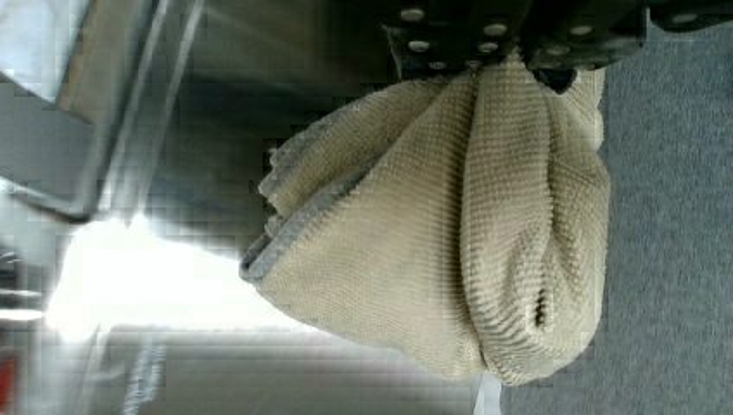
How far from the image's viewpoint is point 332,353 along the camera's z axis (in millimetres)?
218

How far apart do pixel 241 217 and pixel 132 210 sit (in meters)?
0.036

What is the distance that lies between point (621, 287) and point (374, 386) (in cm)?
28.0

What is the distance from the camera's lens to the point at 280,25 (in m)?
0.198

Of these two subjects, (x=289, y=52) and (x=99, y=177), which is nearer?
(x=99, y=177)

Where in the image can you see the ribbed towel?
(450,225)

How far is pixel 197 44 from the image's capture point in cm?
18.6

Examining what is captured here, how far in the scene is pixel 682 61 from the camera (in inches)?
16.11

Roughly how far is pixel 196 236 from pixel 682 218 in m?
0.355

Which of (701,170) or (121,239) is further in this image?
(701,170)

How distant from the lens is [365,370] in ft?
0.741

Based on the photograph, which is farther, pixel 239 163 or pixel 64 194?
pixel 239 163

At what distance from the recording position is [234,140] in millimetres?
193

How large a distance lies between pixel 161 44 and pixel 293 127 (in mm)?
53

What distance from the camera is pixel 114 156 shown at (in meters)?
0.177

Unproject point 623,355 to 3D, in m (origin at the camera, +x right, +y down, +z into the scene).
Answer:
(0.195, 0.120, 0.421)

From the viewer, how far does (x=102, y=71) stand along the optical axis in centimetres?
17.8

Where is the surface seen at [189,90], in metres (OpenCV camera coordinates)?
(-0.064, -0.039, 0.185)
